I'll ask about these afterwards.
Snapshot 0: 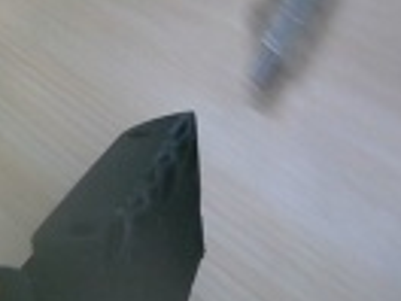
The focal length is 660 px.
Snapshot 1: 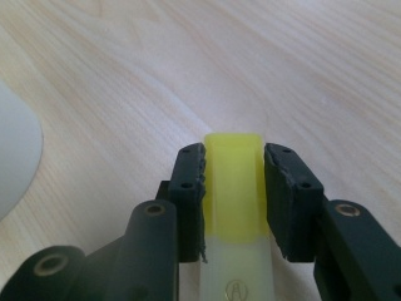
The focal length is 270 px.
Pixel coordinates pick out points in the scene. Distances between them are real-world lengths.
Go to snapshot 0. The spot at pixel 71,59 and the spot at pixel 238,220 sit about 3 inches from each other.
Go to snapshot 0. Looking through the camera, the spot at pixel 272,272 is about 6 inches away.
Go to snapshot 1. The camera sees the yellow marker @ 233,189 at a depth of 4 inches.
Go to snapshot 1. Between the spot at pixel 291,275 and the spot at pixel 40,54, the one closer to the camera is the spot at pixel 291,275.
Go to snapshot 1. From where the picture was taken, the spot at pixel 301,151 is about 5 inches away.
